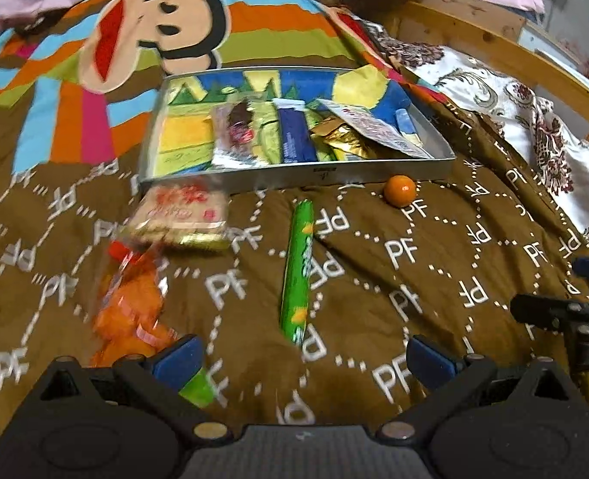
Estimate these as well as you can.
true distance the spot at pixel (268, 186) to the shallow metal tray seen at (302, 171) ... 36 millimeters
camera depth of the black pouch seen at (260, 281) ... No black pouch in this image
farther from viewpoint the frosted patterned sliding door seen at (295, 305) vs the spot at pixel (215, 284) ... Not in the image
